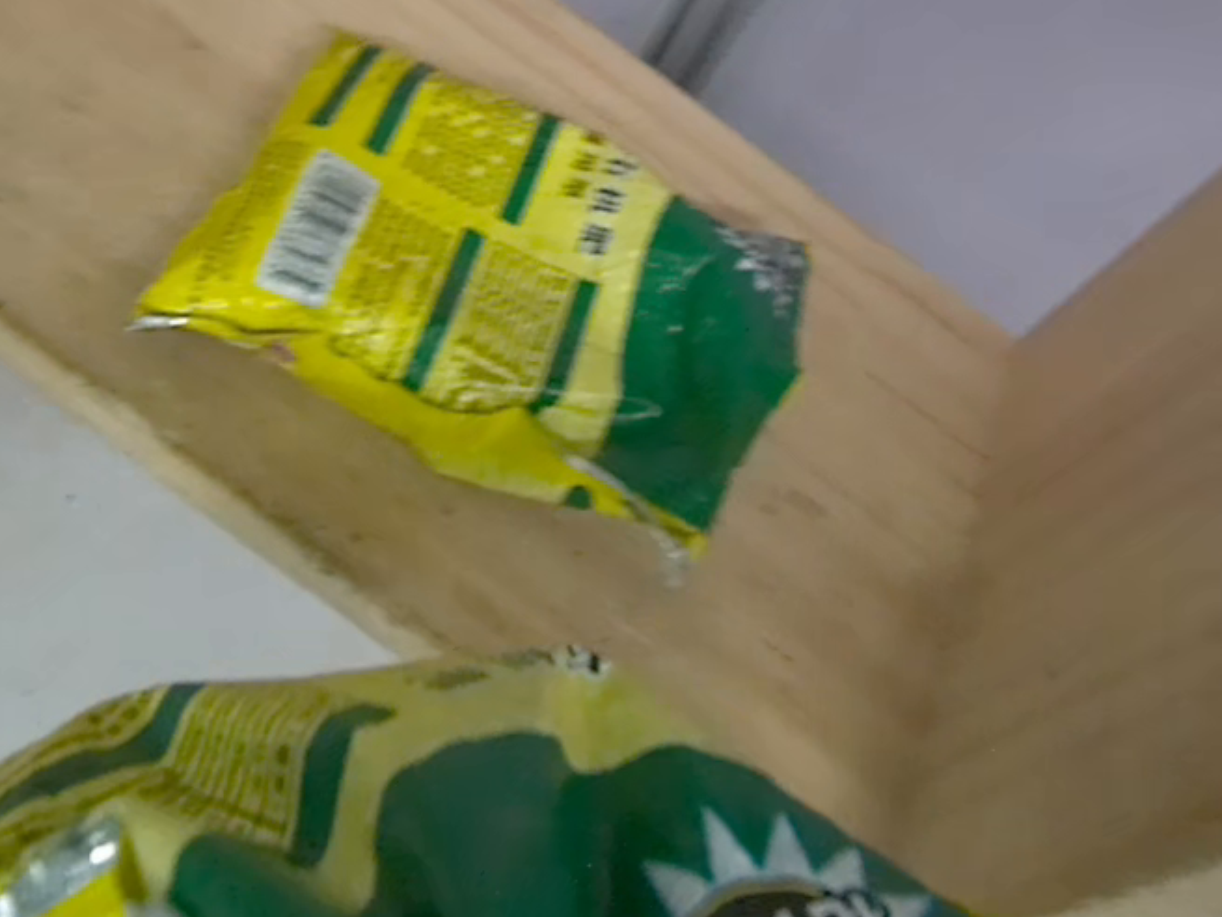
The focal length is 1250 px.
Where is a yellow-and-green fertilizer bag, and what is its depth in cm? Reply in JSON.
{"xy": [451, 256], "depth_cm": 27.6}
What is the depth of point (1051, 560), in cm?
29.1
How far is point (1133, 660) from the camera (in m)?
0.24
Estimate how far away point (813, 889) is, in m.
0.10
